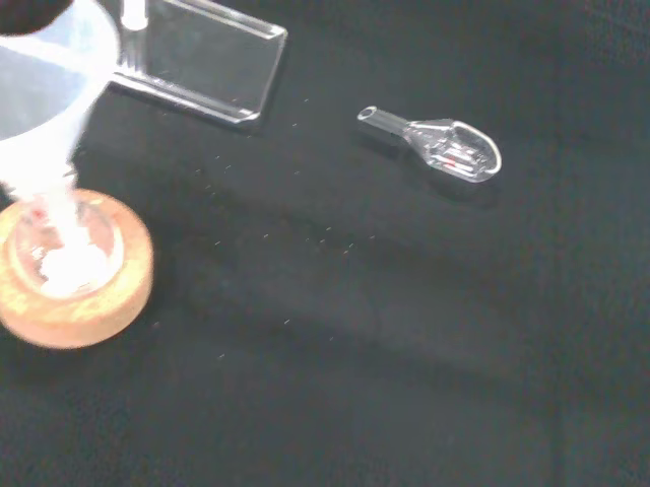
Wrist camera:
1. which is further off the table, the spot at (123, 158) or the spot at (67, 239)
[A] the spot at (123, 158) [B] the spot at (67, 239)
B
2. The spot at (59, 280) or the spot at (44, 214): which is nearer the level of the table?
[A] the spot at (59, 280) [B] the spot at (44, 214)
A
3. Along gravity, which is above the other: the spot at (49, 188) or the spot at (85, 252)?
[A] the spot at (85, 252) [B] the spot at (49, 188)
B
